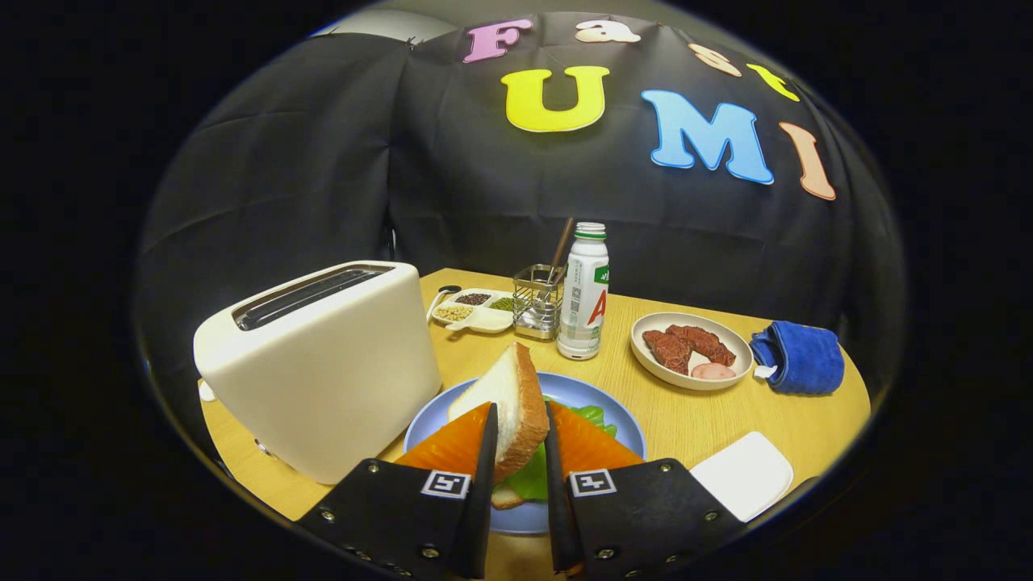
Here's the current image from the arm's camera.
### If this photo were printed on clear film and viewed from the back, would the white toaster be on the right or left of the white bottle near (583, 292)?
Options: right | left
right

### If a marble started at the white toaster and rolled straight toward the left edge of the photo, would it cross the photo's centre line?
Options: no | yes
no

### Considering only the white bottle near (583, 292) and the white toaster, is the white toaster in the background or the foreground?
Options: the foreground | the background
the foreground

